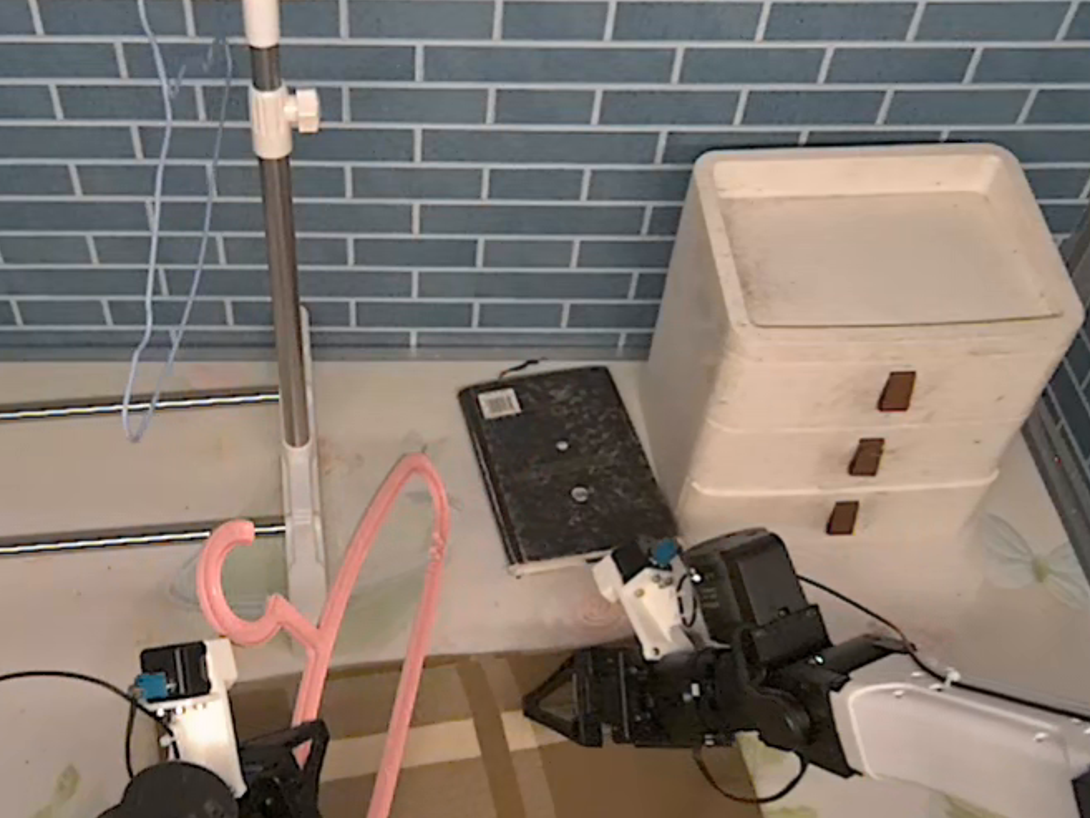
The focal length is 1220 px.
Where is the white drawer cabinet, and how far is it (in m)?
(855, 342), 0.904 m
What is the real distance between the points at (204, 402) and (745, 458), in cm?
51.1
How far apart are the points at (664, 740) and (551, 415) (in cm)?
41.4
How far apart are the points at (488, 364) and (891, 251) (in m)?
0.408
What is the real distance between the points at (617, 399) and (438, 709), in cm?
39.1
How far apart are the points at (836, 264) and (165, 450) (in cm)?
61.9
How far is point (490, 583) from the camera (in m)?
1.070
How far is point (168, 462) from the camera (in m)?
1.136
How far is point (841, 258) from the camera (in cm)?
98.2
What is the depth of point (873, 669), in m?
0.679
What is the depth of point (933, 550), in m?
1.084
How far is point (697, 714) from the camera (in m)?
0.799
